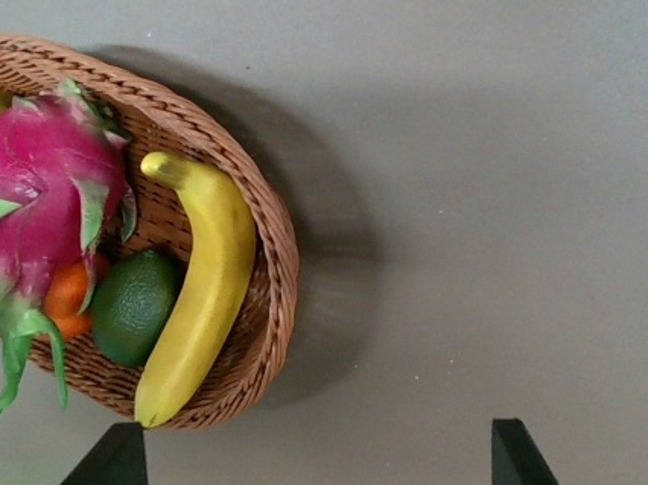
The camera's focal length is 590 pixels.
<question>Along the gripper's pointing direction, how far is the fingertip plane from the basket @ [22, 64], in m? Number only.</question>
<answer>0.260</answer>
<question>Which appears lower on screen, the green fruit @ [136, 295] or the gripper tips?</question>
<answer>the gripper tips</answer>
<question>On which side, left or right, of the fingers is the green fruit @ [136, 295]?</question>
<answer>left</answer>
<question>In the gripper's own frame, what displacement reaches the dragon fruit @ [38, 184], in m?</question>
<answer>0.189 to the left / 0.057 up / 0.215 forward</answer>
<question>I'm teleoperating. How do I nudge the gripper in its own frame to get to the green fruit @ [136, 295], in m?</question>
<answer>0.139 to the left / 0.021 down / 0.240 forward</answer>
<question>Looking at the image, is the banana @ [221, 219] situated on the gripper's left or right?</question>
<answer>left</answer>
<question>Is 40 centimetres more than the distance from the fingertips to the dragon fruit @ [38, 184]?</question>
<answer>yes</answer>
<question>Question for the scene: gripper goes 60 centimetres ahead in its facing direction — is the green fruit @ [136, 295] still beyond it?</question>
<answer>no</answer>
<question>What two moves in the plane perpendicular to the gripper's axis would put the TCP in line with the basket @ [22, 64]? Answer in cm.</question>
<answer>21.9 to the left / 13.7 up</answer>
